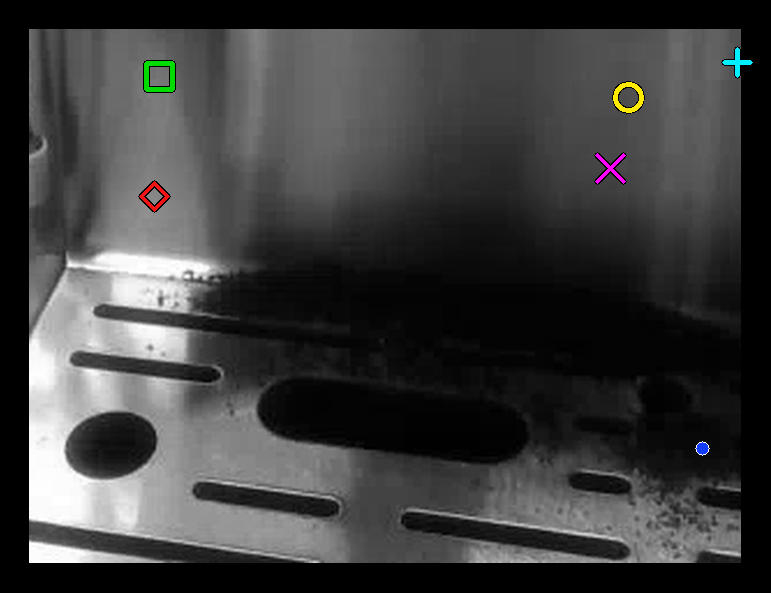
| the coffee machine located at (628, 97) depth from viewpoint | 0.29 m. |
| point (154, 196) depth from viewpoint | 0.32 m. |
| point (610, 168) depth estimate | 0.30 m. |
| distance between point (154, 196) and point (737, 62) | 0.13 m. |
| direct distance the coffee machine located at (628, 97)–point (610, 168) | 0.02 m. |
